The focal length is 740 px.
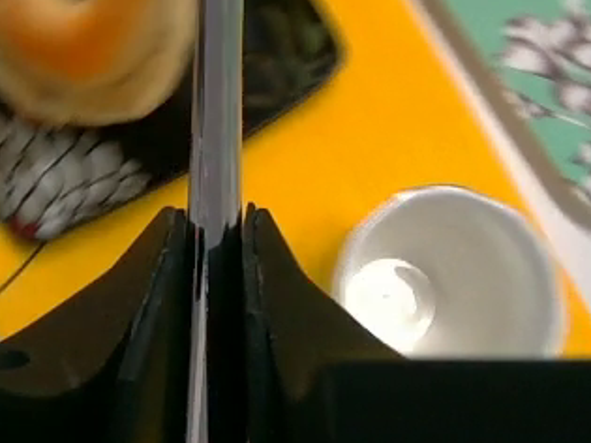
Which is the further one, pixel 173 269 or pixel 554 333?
pixel 554 333

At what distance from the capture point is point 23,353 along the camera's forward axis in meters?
0.078

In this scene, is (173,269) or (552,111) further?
(552,111)

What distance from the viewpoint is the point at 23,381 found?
0.065 m

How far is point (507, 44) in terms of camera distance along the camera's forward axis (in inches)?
15.78

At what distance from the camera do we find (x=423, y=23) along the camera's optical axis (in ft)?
1.307

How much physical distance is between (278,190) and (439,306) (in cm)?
9.8

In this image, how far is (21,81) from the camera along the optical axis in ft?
1.079

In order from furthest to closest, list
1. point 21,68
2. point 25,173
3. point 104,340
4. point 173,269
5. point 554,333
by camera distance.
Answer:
point 25,173 > point 21,68 > point 554,333 > point 173,269 > point 104,340

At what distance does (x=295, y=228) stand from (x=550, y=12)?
187 mm

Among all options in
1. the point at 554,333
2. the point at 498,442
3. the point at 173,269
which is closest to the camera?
the point at 498,442

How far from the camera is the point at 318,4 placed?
37.0cm

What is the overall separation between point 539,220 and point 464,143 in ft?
0.182

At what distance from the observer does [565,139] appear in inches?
15.63

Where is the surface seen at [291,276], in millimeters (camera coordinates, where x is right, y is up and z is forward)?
(-1, -8, 107)

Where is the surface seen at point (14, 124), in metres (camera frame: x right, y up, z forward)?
(-0.145, 0.050, 0.367)

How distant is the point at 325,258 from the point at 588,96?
0.168 metres

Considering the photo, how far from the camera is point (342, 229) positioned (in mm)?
379

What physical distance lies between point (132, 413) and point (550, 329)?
22.3cm

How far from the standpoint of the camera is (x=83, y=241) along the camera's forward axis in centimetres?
37.2

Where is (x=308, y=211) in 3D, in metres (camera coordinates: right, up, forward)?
(0.006, 0.006, 0.379)

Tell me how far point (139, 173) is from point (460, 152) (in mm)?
166

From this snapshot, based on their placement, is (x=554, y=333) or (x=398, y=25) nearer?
(x=554, y=333)
